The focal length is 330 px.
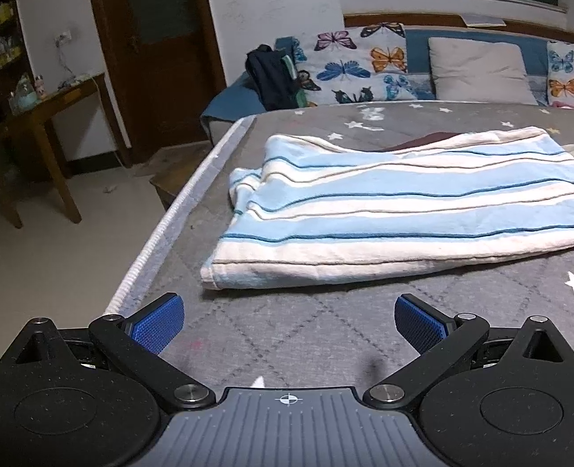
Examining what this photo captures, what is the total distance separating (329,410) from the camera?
6.2 centimetres

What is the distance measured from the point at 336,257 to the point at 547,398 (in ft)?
0.547

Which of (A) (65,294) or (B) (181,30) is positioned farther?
(B) (181,30)

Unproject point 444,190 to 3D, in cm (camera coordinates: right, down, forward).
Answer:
(12.3, -3.3, 24.1)

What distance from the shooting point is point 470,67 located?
1.407 metres

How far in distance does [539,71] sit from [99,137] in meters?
3.000

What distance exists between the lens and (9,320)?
1.131 metres

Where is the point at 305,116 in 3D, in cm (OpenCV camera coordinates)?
(3.0, -19.0, 52.1)

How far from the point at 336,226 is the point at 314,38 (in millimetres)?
1663

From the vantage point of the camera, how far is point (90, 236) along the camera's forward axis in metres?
1.602

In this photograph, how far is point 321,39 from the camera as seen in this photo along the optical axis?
60.32 inches

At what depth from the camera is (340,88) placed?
160.8cm

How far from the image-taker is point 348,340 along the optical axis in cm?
18.8

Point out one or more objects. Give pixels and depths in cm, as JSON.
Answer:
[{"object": "striped garment", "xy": [415, 210], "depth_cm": 22.7}, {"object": "star-patterned worktop", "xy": [335, 325], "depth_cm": 19.8}]

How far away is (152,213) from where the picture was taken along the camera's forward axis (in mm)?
1668

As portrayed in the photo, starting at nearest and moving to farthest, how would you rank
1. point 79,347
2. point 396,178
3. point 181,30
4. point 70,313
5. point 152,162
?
point 79,347, point 396,178, point 70,313, point 181,30, point 152,162

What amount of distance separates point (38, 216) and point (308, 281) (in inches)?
99.01

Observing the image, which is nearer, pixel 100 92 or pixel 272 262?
pixel 272 262
